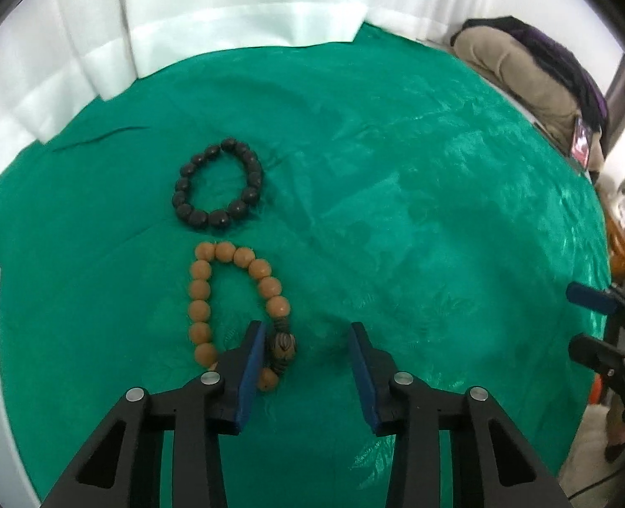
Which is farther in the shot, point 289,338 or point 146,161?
point 146,161

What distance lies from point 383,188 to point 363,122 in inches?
3.45

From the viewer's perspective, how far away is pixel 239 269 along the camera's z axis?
0.136 metres

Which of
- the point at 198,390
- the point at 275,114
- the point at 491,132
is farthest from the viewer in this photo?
the point at 491,132

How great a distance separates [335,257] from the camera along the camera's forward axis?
144 mm

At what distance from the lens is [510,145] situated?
258mm

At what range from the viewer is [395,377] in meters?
0.074

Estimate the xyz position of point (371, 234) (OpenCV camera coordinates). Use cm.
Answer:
(3.6, -1.2, 15.5)

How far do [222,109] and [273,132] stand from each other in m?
0.069

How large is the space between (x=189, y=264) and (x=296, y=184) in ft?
0.280

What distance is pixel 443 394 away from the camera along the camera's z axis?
67 millimetres

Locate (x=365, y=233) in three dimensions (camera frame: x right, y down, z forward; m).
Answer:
(0.032, -0.013, 0.155)

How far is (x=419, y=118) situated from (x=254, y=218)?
21.7 centimetres

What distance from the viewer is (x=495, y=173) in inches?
8.41

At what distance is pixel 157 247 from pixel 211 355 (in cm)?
7.5

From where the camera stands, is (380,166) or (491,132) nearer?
(380,166)

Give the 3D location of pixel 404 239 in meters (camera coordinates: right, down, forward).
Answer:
(0.058, -0.009, 0.155)

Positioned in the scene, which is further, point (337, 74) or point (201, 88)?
point (337, 74)

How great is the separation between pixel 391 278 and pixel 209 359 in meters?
0.105

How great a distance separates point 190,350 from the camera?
0.111 meters

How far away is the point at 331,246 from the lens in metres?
0.148

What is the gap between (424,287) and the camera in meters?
0.140

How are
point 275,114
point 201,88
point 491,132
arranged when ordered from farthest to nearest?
1. point 491,132
2. point 201,88
3. point 275,114
